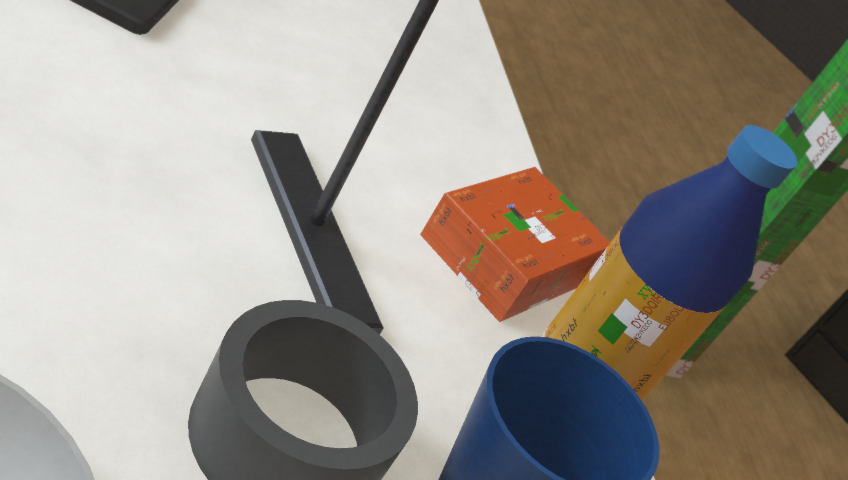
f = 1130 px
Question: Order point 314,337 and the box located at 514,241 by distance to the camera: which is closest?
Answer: point 314,337

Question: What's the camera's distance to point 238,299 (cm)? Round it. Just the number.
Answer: 60

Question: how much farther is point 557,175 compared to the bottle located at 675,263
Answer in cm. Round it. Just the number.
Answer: 196

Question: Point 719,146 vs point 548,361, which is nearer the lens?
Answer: point 548,361

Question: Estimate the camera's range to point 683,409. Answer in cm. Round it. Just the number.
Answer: 210

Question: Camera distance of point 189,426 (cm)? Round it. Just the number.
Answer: 53

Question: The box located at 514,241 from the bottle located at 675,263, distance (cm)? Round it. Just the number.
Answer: 15

